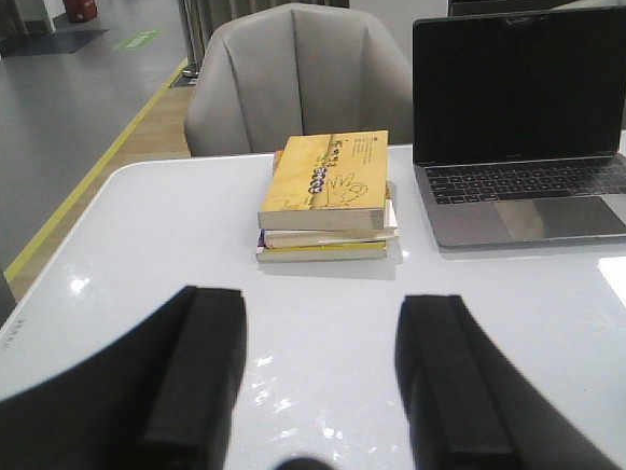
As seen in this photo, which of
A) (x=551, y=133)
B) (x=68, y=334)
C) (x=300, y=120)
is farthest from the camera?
(x=300, y=120)

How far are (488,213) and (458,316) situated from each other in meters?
0.586

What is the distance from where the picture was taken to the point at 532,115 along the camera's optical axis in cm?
74.5

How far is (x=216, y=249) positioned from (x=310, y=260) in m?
0.123

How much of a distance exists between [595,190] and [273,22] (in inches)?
27.78

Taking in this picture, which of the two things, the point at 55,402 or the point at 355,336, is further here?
the point at 355,336

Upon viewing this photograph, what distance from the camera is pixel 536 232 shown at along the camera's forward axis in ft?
2.022

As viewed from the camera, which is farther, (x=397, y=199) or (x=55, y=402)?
(x=397, y=199)

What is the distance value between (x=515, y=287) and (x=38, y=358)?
0.482 metres

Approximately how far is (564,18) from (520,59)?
2.88 inches

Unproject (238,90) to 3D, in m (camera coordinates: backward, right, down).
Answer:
(-1.068, -0.152, -0.295)

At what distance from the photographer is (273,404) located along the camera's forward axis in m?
0.460

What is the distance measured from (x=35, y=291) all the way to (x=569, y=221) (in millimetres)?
626

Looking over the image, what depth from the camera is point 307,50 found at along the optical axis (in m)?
1.088

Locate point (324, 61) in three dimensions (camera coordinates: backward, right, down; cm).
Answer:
(-108.4, 2.5, -36.0)

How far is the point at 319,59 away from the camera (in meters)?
1.086

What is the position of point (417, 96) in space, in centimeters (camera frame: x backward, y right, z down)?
(-73.7, 14.8, -19.6)

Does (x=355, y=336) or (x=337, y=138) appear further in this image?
(x=337, y=138)

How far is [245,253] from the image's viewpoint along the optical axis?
2.113ft

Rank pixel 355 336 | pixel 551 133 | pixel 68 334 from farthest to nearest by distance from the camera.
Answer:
1. pixel 551 133
2. pixel 68 334
3. pixel 355 336

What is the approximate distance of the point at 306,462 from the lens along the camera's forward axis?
0.132m

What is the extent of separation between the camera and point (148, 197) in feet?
2.557

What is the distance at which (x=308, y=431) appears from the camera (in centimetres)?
43.5
